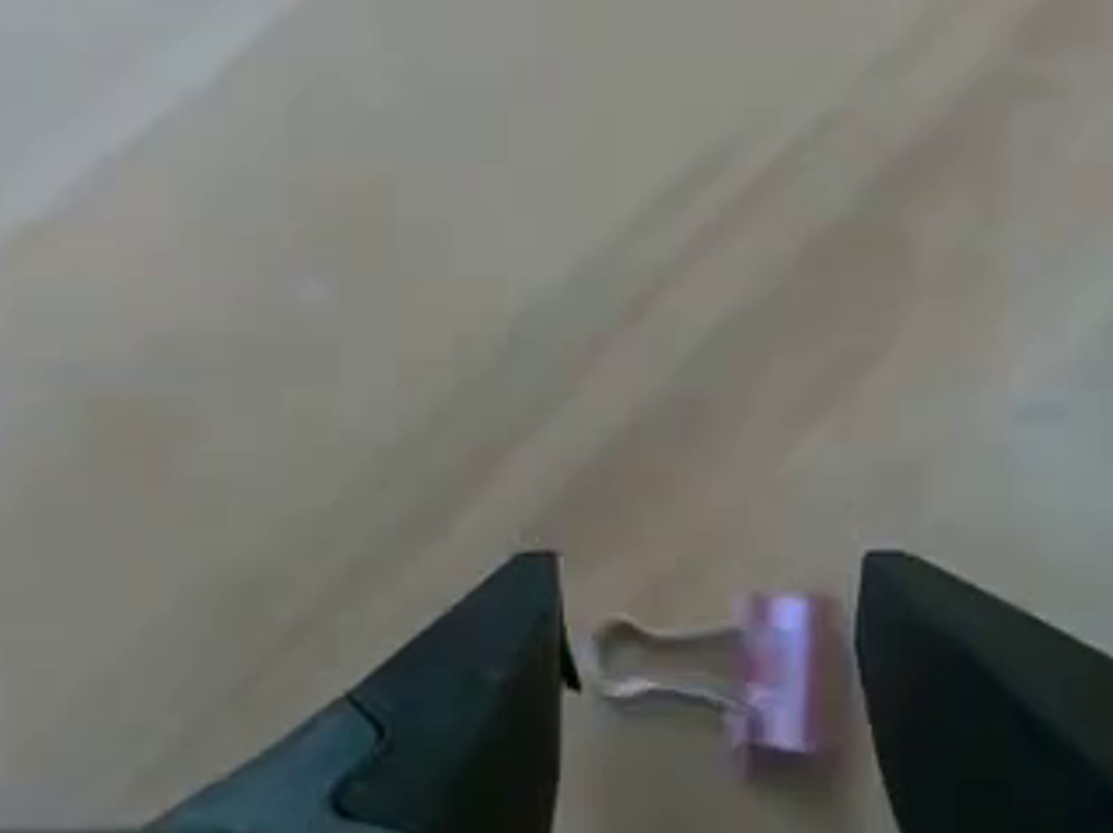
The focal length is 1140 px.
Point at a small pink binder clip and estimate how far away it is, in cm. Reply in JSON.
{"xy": [771, 701], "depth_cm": 11.8}
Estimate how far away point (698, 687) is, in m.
0.119
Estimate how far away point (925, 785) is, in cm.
8.9
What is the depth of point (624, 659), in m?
0.119
